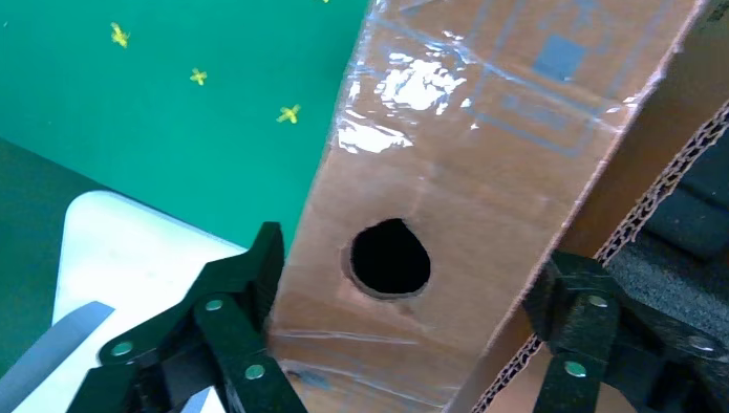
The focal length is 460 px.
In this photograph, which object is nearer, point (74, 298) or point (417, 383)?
point (417, 383)

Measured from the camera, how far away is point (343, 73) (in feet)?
1.031

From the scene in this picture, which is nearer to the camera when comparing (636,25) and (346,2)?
(636,25)

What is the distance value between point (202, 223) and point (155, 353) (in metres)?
0.308

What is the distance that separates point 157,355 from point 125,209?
0.334m

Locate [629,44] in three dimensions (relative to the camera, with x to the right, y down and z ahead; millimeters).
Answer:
(46, -28, 80)

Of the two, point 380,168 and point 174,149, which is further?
point 174,149

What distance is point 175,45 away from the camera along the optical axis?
322 millimetres

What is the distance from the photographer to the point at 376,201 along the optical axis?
9.3 cm

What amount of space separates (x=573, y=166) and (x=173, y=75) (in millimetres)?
315

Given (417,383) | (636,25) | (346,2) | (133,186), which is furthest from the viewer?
(133,186)

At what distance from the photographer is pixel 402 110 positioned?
0.086 meters

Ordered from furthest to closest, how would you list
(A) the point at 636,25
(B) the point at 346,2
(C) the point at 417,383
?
(B) the point at 346,2, (C) the point at 417,383, (A) the point at 636,25

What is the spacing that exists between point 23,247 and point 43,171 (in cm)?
9.8

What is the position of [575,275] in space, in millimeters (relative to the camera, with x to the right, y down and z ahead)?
(56, 18, 121)

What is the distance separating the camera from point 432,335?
0.103 metres

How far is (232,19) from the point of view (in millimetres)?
309

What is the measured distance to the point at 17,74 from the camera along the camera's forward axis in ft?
1.146

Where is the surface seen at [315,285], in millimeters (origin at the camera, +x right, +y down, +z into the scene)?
(-11, 18, 102)

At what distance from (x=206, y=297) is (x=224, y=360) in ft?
0.085

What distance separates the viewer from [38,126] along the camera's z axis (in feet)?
1.206

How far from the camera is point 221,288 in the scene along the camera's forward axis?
0.115 m

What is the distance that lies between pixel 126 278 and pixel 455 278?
403mm
